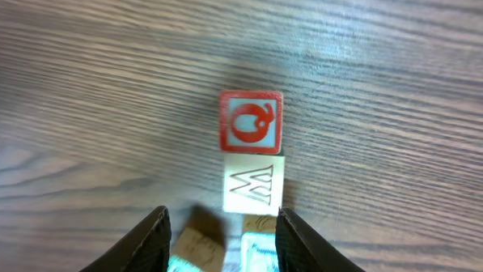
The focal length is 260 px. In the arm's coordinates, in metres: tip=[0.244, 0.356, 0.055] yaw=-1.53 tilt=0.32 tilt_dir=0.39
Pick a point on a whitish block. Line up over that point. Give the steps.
Whitish block: pixel (253, 171)
Where the gripper would land: (229, 186)
Offset right in the picture ≈ 0.011 m
Offset up in the picture ≈ 0.009 m
Picture right, in the arm's axes = (cos(yaw), sin(yaw)) = (cos(-1.53), sin(-1.53)) = (0.041, -0.999)
Picture up, in the arm's axes = (-sin(yaw), cos(yaw)) = (0.999, 0.041)
Move = offset right * picture right + offset up * picture up = 0.011 * (0.041, -0.999) + 0.009 * (0.999, 0.041) = (0.009, -0.011) m
New position = tip + move = (0.244, 0.356) + (0.009, -0.011) = (0.253, 0.345) m
Length of the move = sqrt(0.009^2 + (-0.011)^2) = 0.014 m
Lined up to begin with (within 0.02 m)? 0.014 < 0.02, so yes
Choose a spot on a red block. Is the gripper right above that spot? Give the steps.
Red block: pixel (250, 113)
Where the gripper would land: (229, 186)
Offset right in the picture ≈ 0.010 m
Offset up in the picture ≈ 0.037 m
Picture right, in the arm's axes = (cos(yaw), sin(yaw)) = (cos(-1.53), sin(-1.53)) = (0.041, -0.999)
Picture up, in the arm's axes = (-sin(yaw), cos(yaw)) = (0.999, 0.041)
Move = offset right * picture right + offset up * picture up = 0.010 * (0.041, -0.999) + 0.037 * (0.999, 0.041) = (0.037, -0.008) m
New position = tip + move = (0.244, 0.356) + (0.037, -0.008) = (0.281, 0.348) m
Length of the move = sqrt(0.037^2 + (-0.008)^2) = 0.038 m
Lined up (within 0.02 m)? 0.038 >= 0.02, so no
